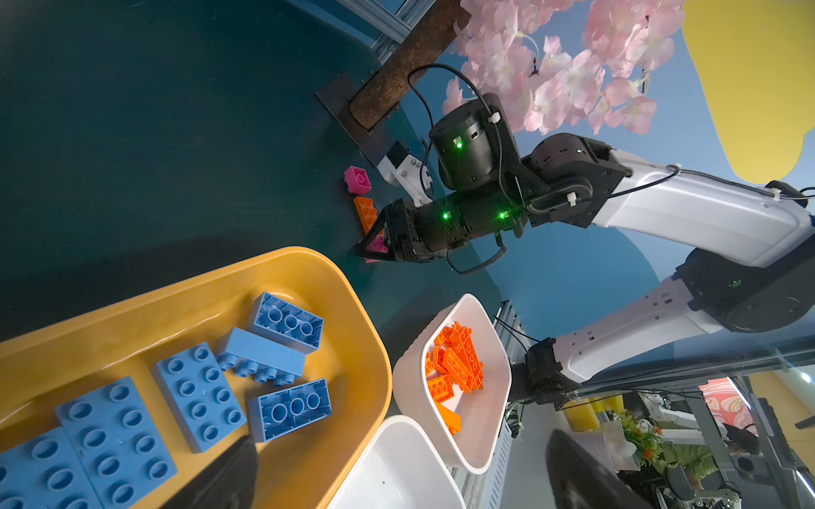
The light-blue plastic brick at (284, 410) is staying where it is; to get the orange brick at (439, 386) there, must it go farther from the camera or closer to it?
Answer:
closer
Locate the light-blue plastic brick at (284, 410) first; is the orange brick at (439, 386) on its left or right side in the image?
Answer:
right
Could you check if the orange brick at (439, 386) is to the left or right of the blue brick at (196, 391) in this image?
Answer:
right
